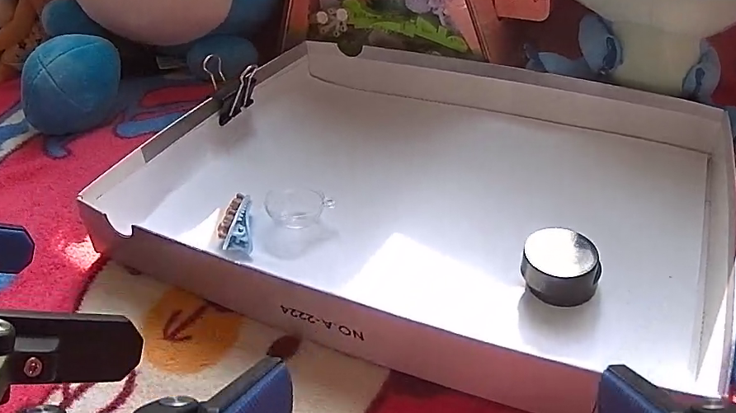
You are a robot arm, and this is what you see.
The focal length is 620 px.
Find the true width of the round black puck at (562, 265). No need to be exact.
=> 0.03 m
